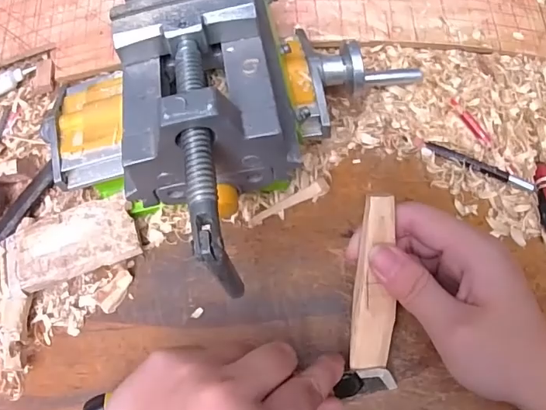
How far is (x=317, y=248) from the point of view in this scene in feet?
0.997

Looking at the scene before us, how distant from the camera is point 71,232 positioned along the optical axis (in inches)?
11.85

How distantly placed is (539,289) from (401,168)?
12.5cm

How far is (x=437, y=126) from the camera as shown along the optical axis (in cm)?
33.0

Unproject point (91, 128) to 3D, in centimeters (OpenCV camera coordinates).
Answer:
(-11.7, -5.6, 30.1)

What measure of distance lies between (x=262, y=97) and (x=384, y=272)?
0.105 metres

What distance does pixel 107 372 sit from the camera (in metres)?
0.281

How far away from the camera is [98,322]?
0.966 feet

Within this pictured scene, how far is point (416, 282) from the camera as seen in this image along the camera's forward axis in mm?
229

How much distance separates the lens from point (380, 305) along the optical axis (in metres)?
0.247

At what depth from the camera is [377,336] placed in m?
0.251

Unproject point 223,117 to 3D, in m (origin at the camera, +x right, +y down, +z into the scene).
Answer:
(-0.021, -0.039, 0.208)

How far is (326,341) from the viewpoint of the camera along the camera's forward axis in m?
0.279

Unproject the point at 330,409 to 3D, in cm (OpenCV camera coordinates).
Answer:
(3.1, 10.8, 23.7)
